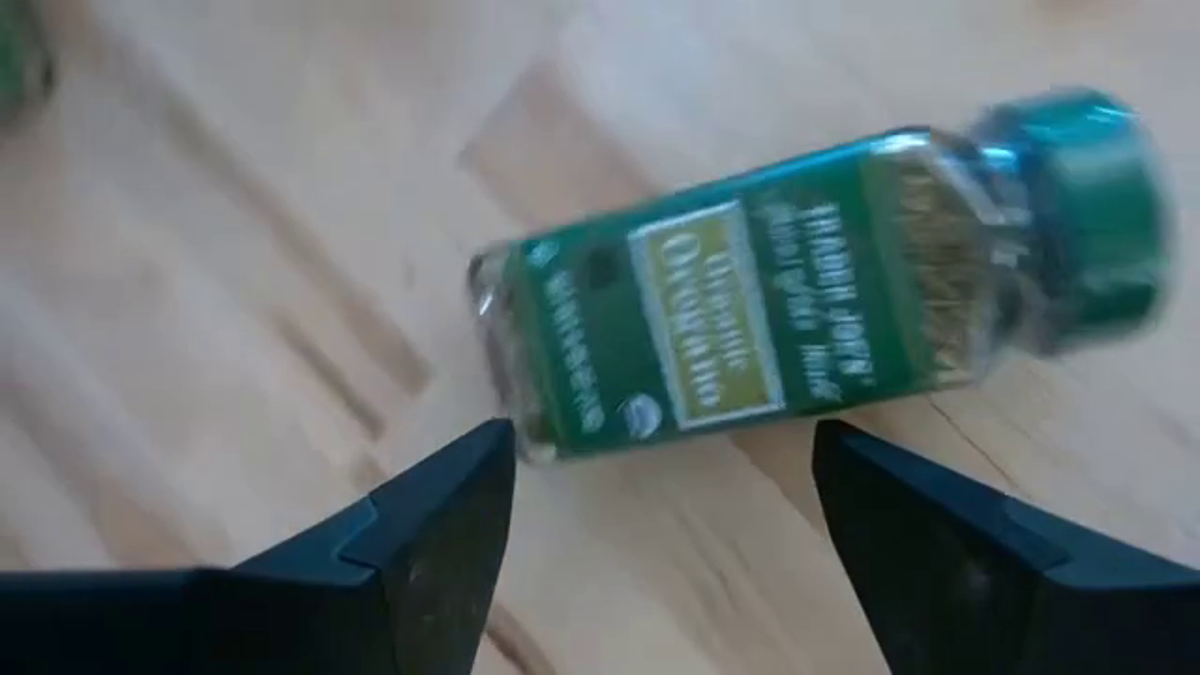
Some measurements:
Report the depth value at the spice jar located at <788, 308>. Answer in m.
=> 0.098m or so.
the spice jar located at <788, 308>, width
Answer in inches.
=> It measures about 1.6in.
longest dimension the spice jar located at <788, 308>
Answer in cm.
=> I'd say 11.1cm.
